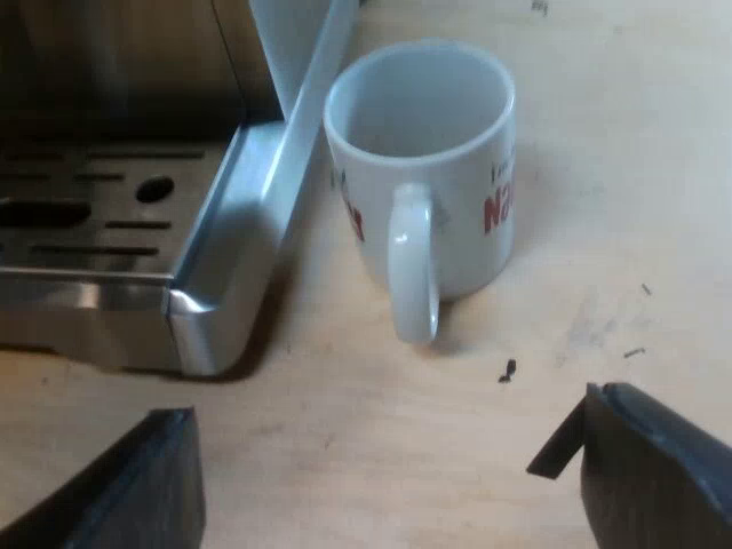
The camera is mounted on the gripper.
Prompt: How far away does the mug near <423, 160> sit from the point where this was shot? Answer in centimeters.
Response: around 27 cm

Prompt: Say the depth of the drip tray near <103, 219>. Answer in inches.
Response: around 13 in

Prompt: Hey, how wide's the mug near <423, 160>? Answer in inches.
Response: around 3 in

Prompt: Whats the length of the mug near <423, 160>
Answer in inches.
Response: around 5 in

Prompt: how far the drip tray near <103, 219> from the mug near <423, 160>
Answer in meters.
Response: around 0.16 m

